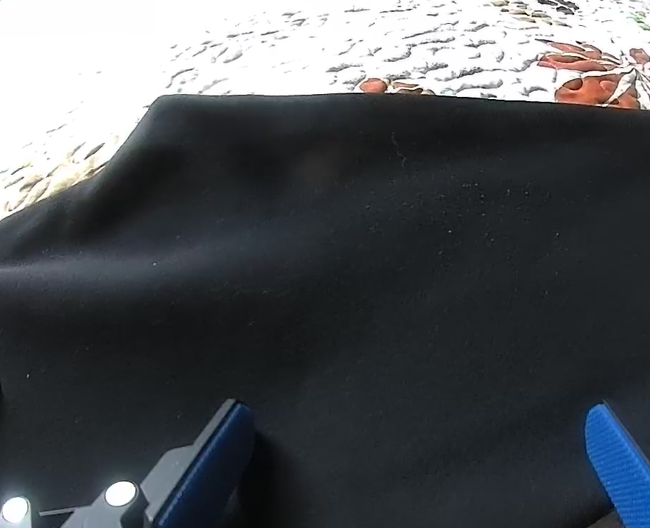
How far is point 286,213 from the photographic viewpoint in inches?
6.10

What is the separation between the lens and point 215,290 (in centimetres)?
13.7

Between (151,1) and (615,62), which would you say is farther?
(151,1)

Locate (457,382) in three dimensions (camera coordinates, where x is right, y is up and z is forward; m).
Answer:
(0.036, -0.033, 0.112)

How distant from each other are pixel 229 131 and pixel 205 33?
8.72 inches

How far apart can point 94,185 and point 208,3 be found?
36.7cm

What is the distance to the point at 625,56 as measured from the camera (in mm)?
254

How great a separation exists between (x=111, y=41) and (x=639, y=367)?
521 millimetres

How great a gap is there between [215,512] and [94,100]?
0.987ft

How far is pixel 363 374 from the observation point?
0.118m

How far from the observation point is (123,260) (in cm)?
14.6

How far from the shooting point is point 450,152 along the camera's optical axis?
0.167m

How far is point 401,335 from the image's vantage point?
0.406 ft

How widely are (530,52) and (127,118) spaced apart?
0.274 meters

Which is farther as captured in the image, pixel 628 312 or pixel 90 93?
pixel 90 93

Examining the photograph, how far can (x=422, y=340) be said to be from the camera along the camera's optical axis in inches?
4.79

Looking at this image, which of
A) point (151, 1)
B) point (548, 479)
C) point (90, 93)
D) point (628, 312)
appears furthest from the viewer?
point (151, 1)

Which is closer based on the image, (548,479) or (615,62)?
(548,479)

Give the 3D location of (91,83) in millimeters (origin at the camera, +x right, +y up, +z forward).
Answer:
(-204, 149, 300)

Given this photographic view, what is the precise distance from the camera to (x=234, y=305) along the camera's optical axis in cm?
13.3

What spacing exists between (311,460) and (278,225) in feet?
0.265

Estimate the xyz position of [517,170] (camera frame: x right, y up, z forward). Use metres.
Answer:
(0.077, 0.039, 0.160)

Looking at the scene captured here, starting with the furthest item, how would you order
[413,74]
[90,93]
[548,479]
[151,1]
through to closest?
[151,1], [90,93], [413,74], [548,479]
